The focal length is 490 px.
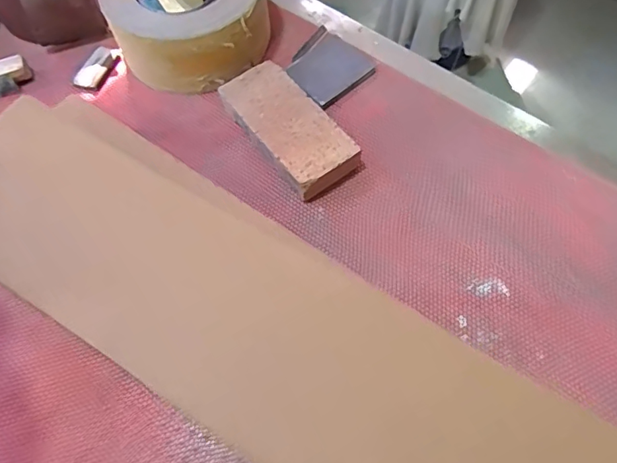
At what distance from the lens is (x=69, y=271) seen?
1.843 feet

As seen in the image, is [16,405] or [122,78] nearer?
[16,405]

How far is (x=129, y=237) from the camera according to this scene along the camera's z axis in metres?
0.580

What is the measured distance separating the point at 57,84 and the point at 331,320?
0.598m

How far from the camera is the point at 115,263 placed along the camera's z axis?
571 mm

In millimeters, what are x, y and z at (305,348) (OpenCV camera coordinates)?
(-4, 143, 603)

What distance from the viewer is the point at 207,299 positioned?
59.0 cm

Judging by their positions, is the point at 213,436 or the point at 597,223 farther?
the point at 597,223

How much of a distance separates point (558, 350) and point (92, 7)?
0.834m

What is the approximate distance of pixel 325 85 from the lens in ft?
2.518

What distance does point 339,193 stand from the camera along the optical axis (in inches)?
27.56

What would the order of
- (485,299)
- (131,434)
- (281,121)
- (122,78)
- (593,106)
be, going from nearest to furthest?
(131,434) → (485,299) → (281,121) → (122,78) → (593,106)

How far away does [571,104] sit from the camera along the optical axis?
1688mm

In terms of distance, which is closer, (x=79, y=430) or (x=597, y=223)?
(x=79, y=430)

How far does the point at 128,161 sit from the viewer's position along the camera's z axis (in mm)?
614

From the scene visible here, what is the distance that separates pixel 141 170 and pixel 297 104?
244 millimetres

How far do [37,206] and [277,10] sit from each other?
1.691 feet

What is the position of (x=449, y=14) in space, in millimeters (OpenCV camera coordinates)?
(414, -638, 1442)

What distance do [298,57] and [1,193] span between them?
0.477m

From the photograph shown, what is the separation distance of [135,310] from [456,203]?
0.453 m

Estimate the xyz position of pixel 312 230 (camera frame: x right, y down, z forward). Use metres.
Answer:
(0.005, -0.001, 0.688)

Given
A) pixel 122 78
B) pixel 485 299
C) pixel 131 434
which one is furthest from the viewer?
pixel 122 78

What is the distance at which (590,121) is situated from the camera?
1.677 meters
